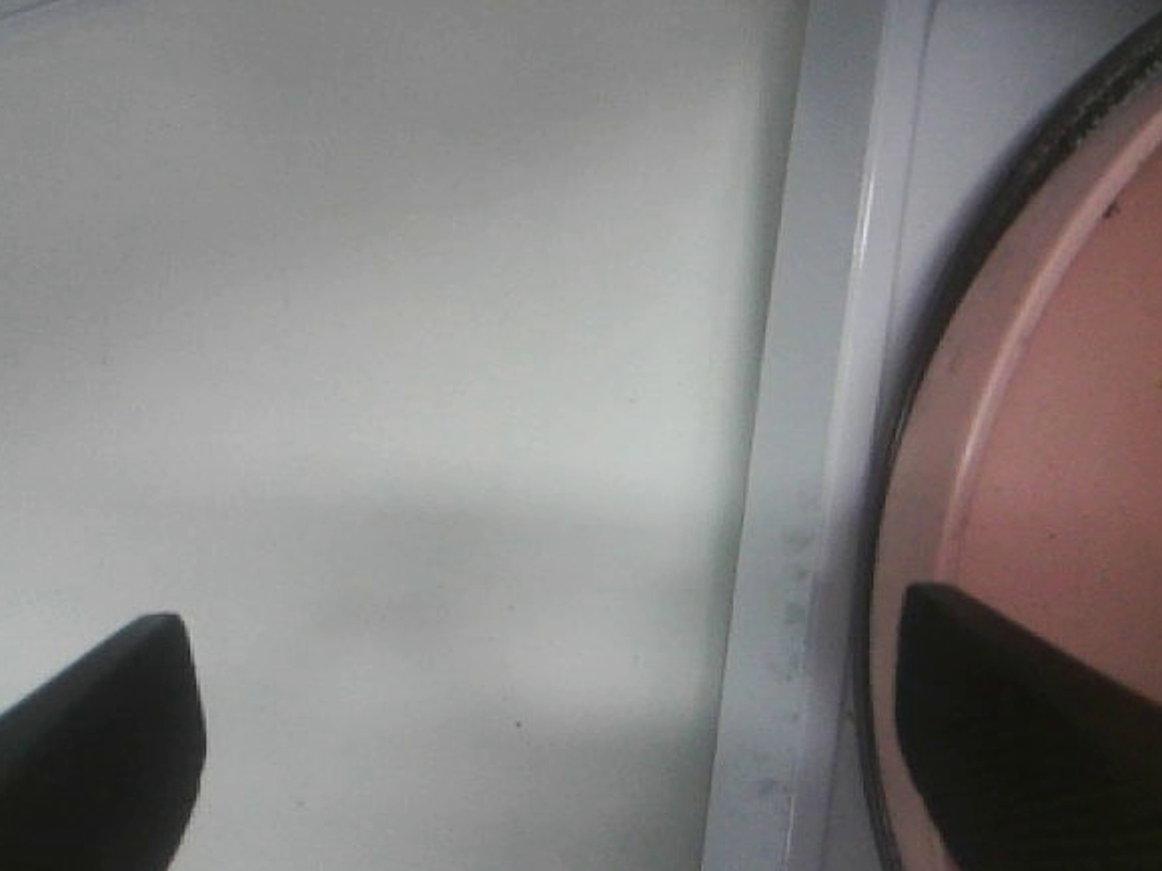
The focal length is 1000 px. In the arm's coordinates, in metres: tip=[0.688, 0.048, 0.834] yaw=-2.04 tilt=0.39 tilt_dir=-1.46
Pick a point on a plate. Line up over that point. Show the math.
Plate: pixel (1044, 527)
Where the gripper would land: (389, 504)
Error right in the picture ≈ 0.095 m
Error up in the picture ≈ 0.005 m (measured parallel to the ground, though from here the point appears below the landing spot)
Picture right, in the arm's axes = (cos(yaw), sin(yaw)) = (cos(-2.04), sin(-2.04)) = (-0.452, -0.892)
Picture up, in the arm's axes = (-sin(yaw), cos(yaw)) = (0.892, -0.452)
Move = error right × picture right + error up × picture up = 0.095 × (-0.452, -0.892) + 0.005 × (0.892, -0.452) = (-0.038, -0.087) m
Goal = tip + move = (0.688, 0.048) + (-0.038, -0.087) = (0.650, -0.039) m
Distance to move = √((-0.038)² + (-0.087)²) = 0.095 m
Lined up before moving (within 0.02 m)? 0.095 ≥ 0.02, so no
